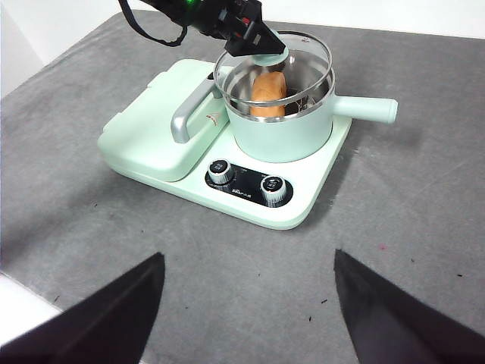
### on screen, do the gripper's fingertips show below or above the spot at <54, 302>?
Above

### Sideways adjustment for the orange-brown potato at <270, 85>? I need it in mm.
Right by 29 mm

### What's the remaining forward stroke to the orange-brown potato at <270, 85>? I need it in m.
0.38 m

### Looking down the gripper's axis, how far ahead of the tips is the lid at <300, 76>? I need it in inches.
16 in

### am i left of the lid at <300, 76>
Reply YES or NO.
YES

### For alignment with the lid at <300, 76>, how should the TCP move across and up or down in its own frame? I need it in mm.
Right by 72 mm, up by 35 mm

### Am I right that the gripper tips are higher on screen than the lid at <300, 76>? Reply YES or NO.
NO

